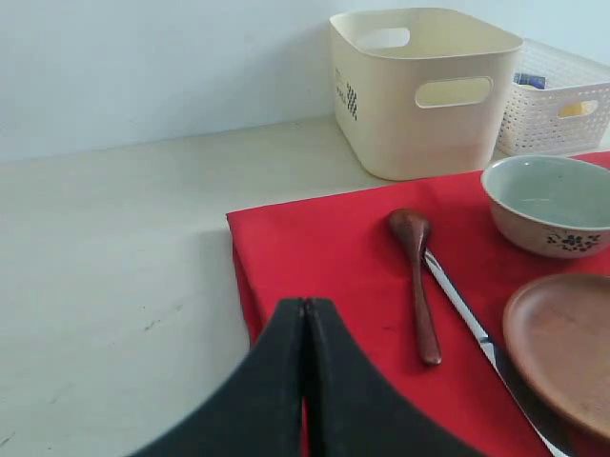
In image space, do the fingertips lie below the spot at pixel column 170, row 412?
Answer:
No
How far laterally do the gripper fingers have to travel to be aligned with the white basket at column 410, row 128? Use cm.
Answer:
Right: 11.0 cm
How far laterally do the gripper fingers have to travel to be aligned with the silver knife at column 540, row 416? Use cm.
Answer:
Right: 14.3 cm
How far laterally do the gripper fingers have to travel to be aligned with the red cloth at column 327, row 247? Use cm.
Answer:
Right: 2.0 cm
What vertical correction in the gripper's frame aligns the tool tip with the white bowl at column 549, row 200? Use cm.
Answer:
Down: 8.2 cm
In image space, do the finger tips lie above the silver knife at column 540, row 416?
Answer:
Yes
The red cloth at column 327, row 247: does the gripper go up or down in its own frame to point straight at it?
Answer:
Down
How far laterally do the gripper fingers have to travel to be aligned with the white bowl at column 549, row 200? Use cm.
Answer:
Right: 23.6 cm
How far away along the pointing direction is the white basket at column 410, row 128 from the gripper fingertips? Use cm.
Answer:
38.8 cm
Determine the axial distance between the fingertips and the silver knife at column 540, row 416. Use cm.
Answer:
12.5 cm
